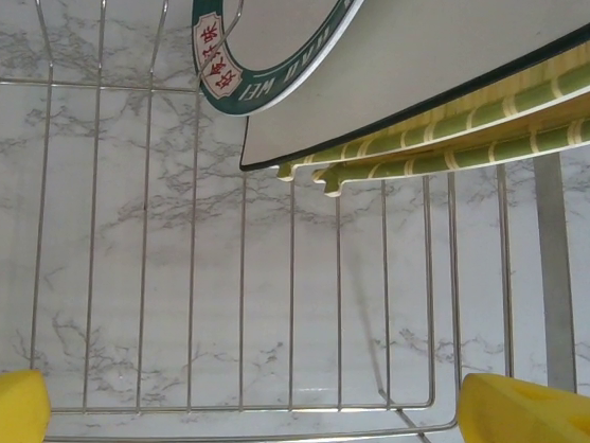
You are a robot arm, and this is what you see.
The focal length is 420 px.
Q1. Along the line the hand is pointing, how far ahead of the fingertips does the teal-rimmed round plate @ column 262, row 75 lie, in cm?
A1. Approx. 16.0 centimeters.

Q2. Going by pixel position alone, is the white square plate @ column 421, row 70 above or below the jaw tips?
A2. Above.

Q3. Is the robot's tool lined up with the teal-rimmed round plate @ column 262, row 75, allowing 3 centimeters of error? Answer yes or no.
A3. No.

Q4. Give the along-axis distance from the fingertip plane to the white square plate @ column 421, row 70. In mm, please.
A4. Approx. 98 millimeters.

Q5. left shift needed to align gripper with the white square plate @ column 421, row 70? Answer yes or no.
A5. No.

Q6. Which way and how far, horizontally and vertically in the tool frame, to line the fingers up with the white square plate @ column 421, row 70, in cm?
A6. 6.2 centimeters to the right; 6.2 centimeters up.

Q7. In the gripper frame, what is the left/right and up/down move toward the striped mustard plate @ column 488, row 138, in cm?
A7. 10.5 centimeters to the right; 3.2 centimeters up.

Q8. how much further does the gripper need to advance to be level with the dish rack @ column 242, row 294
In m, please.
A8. Approx. 0.165 meters.

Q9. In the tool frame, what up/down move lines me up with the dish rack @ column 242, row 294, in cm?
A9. 8.1 centimeters down.

